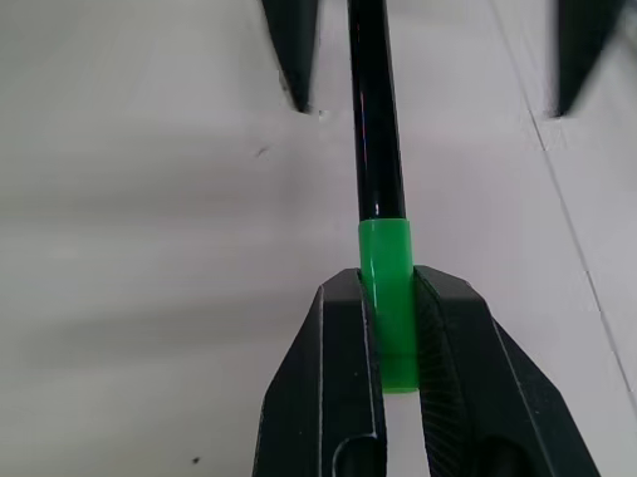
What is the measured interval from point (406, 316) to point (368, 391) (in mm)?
32

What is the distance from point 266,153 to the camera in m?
0.196

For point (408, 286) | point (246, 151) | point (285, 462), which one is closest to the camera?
point (285, 462)

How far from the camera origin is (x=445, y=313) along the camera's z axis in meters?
0.074

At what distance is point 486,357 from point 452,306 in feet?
0.033

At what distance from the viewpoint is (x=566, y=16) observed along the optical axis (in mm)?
105

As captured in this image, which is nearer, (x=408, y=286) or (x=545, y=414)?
(x=545, y=414)

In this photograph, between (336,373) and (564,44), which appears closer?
(336,373)

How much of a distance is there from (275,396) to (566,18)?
97 millimetres

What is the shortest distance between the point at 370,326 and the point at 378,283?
23mm

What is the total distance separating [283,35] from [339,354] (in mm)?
73

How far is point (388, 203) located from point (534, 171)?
0.670 feet

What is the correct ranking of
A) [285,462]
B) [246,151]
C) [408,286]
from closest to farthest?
[285,462]
[408,286]
[246,151]

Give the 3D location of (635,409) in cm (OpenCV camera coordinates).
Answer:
(16.2, 8.8, 25.1)

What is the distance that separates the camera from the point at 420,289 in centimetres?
9.1

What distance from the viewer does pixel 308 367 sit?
68 mm

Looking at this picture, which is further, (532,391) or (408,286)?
(408,286)

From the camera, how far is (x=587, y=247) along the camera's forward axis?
0.276m

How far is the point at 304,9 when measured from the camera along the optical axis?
105 millimetres

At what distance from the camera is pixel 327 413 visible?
0.061 metres

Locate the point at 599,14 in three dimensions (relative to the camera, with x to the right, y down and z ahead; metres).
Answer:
(0.058, -0.046, 0.103)

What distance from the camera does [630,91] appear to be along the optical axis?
362 millimetres

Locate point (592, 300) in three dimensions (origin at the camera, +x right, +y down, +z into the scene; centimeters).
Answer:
(14.6, 3.3, 26.4)
